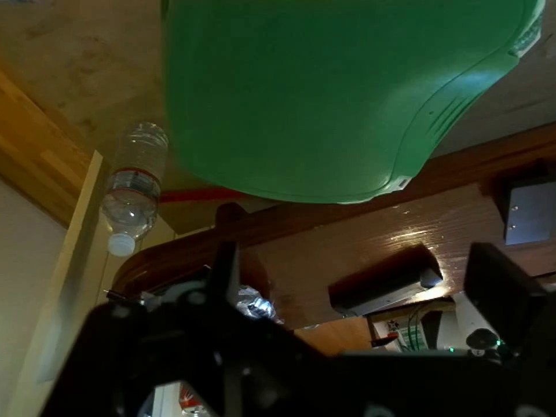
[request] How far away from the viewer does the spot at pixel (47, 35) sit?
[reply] The camera sees the spot at pixel (47, 35) at a depth of 0.480 metres.
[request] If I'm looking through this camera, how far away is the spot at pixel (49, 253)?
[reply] The camera depth at the spot at pixel (49, 253) is 1.922 metres.
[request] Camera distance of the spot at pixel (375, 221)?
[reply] The estimated depth of the spot at pixel (375, 221) from the camera is 0.523 metres.
